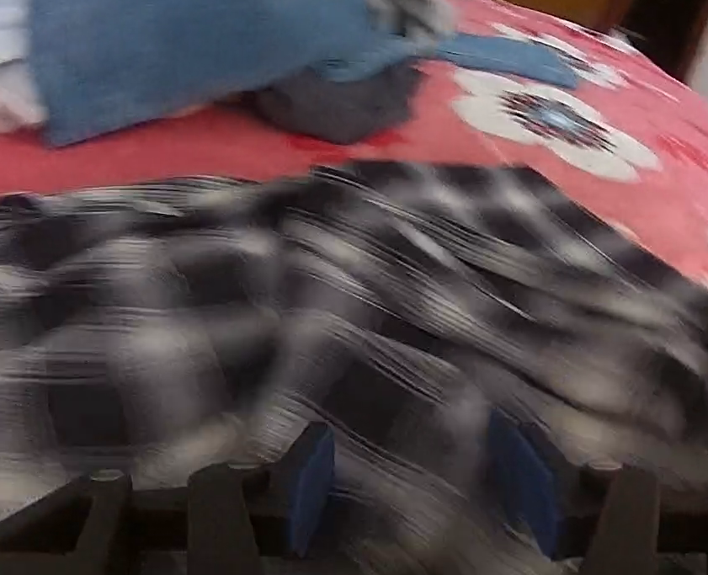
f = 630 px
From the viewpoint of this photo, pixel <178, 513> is 90 mm away.
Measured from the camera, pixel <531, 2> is 2313 mm away.
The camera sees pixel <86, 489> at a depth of 91 mm.
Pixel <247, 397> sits 211 mm from the camera.
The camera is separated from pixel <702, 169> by 663 mm.
